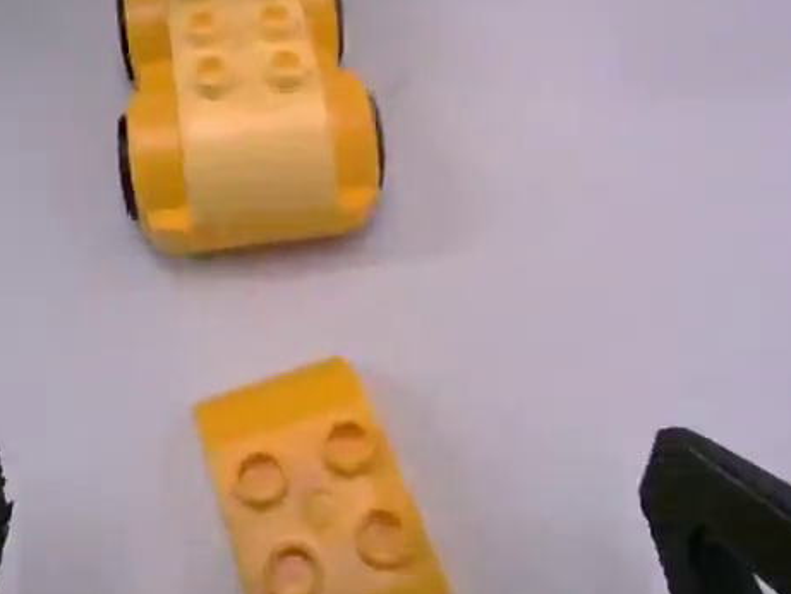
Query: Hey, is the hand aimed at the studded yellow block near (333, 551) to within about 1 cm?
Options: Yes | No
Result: No
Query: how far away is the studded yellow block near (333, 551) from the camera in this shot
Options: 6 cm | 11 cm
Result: 11 cm
